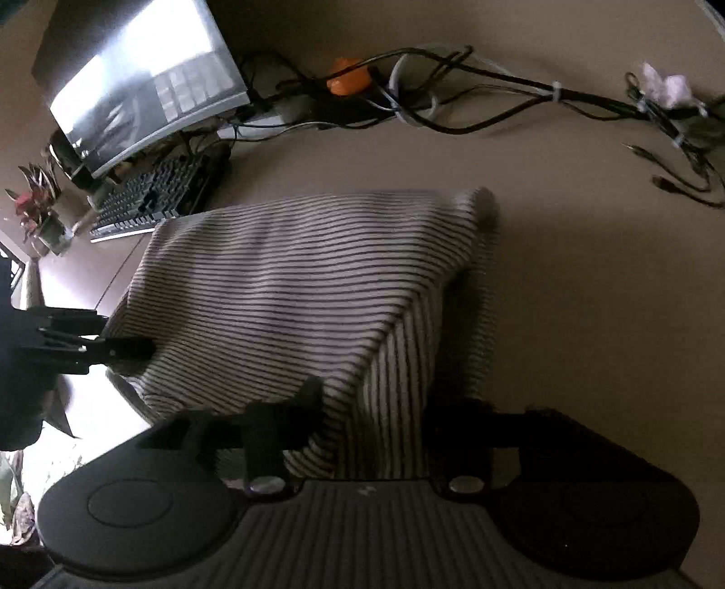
The monitor at (145, 91) appears at a camera distance of three hundred forty-six millimetres.
The striped garment at (294, 282) is at a depth of one hundred sixty-nine millimetres.
Seen from the camera, the spot at (198, 89) lies at a depth of three hundred twenty millimetres.
The camera sees the spot at (576, 54) at a depth of two hundred fifteen millimetres.
Between the spot at (148, 201) and the spot at (382, 126), the one that lies farther from the camera is the spot at (148, 201).
The striped garment at (294, 282) and the monitor at (145, 91) are four hundred fifty-four millimetres apart.
